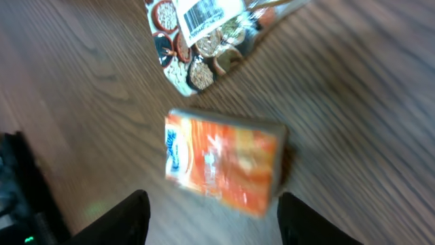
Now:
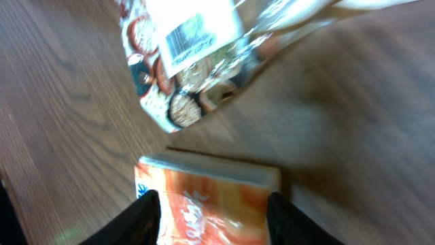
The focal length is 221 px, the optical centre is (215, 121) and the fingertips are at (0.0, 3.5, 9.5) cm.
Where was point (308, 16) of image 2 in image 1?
out of view
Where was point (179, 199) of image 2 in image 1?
[202, 143]
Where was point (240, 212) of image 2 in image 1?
[253, 152]
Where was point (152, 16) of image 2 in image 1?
out of view
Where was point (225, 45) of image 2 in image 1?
[233, 18]
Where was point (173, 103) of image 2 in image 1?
[191, 70]
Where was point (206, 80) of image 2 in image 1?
[217, 48]
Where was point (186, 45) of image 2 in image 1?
[203, 19]
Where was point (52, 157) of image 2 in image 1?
[82, 135]
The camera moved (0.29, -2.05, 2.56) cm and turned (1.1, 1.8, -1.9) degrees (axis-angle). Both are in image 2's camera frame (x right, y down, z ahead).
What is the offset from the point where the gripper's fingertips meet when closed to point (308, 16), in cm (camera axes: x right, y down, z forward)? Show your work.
Match in image 1: out of view, so can't triangulate
Depth ≈ 8.7 cm
Right of the camera = (x - centre x) × depth / focal length = (308 - 215) × 8.7 / 221 = 3.7 cm
Down from the camera = (y - centre y) × depth / focal length = (16 - 121) × 8.7 / 221 = -4.1 cm
From the fingertips = (right, down, depth) - fingertips = (3.7, -4.1, 8.7) - (0.0, 3.5, 9.5) = (3.7, -7.6, -0.8) cm
Between the fingers? no
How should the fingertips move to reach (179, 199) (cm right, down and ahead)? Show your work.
Match in image 1: (202, 143)
Lens distortion: small
With the camera's turn undone = (202, 143) rotated by (-1.1, -1.8, 1.9) degrees = (194, 147)
Shift in y = 147 - 199 = -52 px
Pixels from centre = 147 - 121 = 26 px
Depth = (focal length × move down - pixels from centre × move ahead) / shift = (221 × (-2.05) - 26 × 2.56) / (-52) = (-453.05 - 66.56) / (-52) = -519.61 / (-52) = 10.0 cm
Right of the camera = (x - centre x) × depth / focal length = (179 - 215) × 10.0 / 221 = -1.6 cm
Down from the camera = (y - centre y) × depth / focal length = (199 - 121) × 10.0 / 221 = 3.5 cm
From the fingertips = (right, down, depth) - fingertips = (-1.6, 3.5, 10.0) - (0.0, 3.5, 9.5) = (-1.6, 0.0, 0.5) cm
Between the fingers? yes
